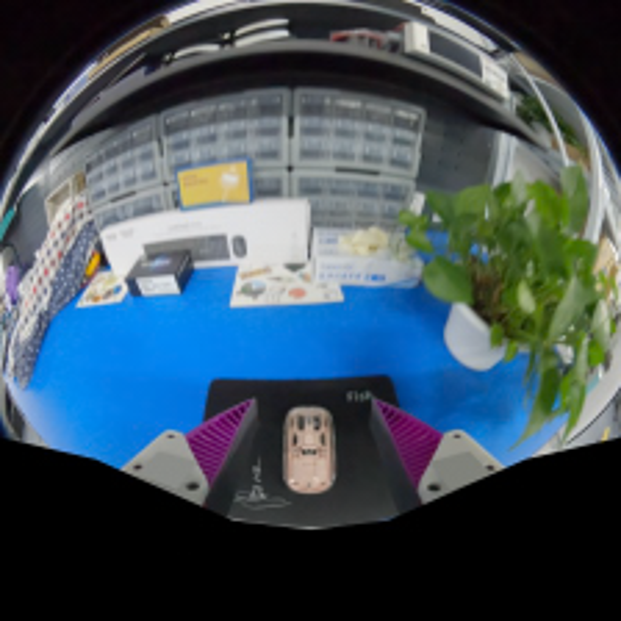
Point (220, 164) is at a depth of 36.9 centimetres.
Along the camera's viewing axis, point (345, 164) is 44.7 centimetres out.
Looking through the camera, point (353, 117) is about 36.8 centimetres away.
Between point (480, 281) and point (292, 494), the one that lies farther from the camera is point (480, 281).
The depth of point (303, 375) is 33.5 centimetres.
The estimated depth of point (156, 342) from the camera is 36.1 centimetres.
